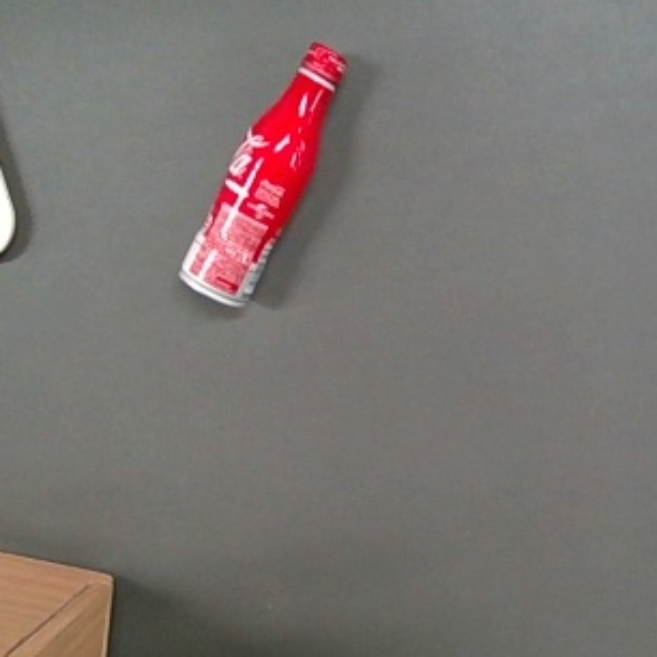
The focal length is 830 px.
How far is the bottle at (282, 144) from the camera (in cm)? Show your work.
Actual size ≈ 18.6 cm
Edges: (208, 294), (330, 50)
Size in pixels = sqrt((330 - 208)^2 + (294 - 50)^2) = 273 px
Distance from the camera = focal length * actual size / size in pixels = 830 * 18.6 / 273 = 56.5 cm
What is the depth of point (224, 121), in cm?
60.3
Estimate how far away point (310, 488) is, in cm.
67.1
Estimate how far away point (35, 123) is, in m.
0.606
